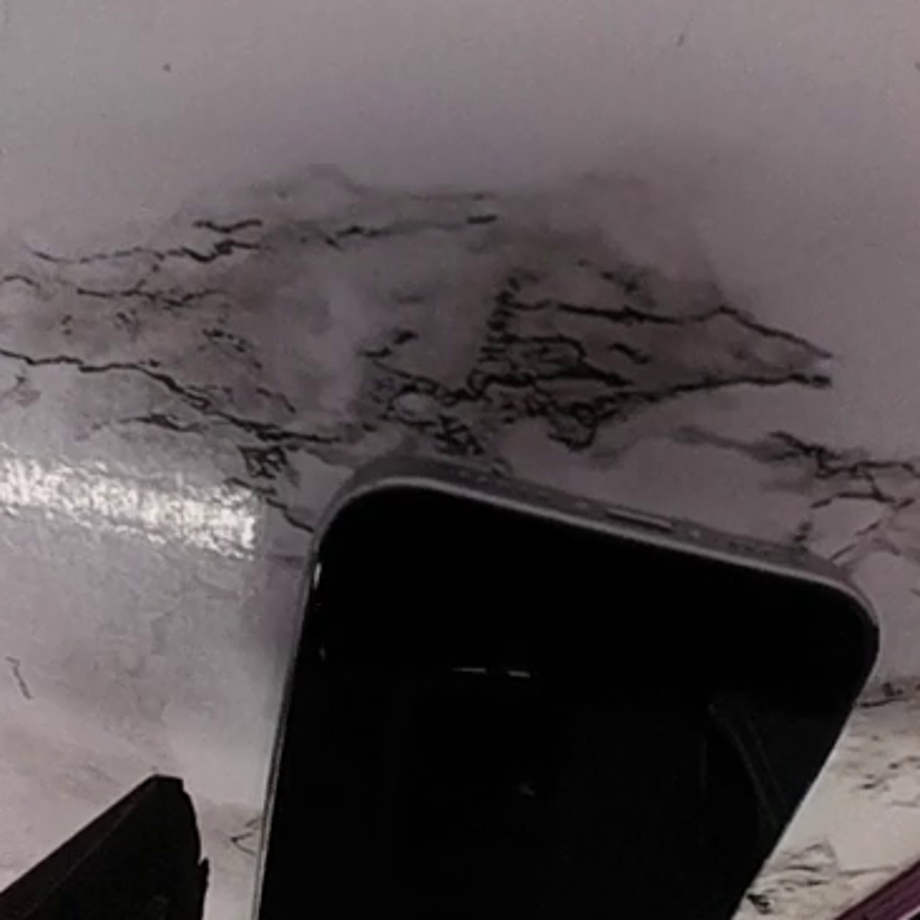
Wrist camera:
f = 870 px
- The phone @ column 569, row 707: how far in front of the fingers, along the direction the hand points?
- 0.016 m
